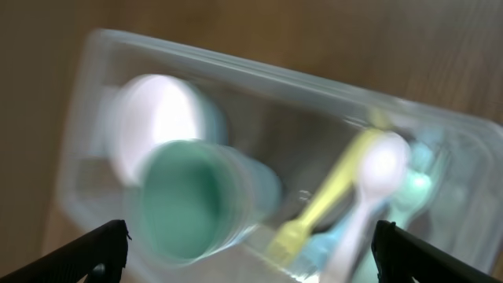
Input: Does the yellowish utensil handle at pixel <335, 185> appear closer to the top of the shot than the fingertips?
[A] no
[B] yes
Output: [B] yes
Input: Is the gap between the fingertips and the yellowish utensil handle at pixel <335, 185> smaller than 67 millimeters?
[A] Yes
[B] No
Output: [B] No
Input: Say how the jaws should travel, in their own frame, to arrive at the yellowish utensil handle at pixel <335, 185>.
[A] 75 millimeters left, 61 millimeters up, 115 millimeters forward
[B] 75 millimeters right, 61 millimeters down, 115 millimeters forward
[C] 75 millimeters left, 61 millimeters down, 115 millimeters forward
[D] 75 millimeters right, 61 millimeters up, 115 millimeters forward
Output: [B] 75 millimeters right, 61 millimeters down, 115 millimeters forward
